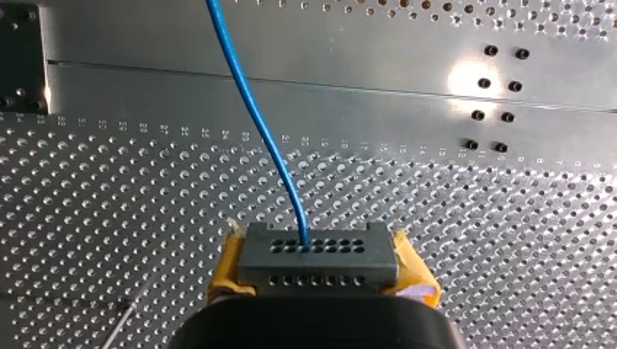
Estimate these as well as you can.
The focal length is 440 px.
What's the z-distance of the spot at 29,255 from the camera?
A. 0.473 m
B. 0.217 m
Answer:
A
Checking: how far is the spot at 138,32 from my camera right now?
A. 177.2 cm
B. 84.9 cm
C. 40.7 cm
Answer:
C
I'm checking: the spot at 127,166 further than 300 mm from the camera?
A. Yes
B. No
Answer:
A
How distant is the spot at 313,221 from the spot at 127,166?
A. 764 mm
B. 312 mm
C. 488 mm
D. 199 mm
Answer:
D
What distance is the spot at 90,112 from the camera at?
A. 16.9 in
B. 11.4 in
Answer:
A
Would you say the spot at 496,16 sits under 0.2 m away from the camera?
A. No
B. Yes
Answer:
A
